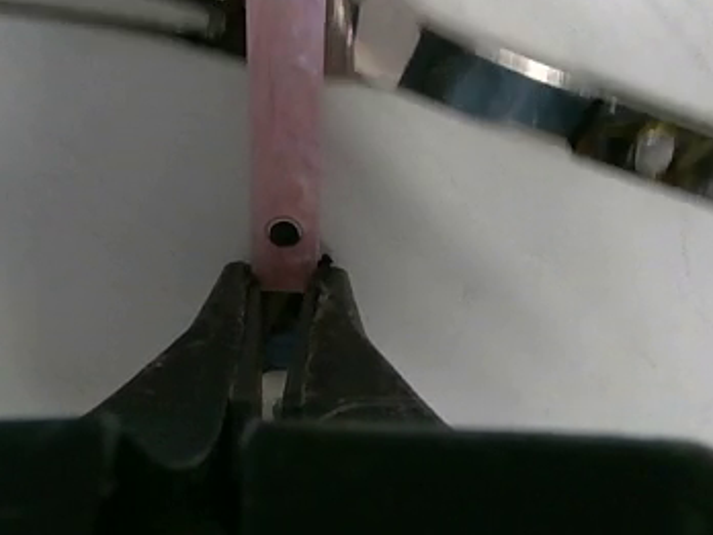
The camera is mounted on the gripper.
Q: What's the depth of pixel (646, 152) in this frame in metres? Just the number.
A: 0.137
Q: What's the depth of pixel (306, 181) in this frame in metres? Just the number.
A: 0.130
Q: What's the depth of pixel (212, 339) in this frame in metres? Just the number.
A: 0.105
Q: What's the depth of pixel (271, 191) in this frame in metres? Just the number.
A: 0.130
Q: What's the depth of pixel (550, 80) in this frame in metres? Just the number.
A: 0.131
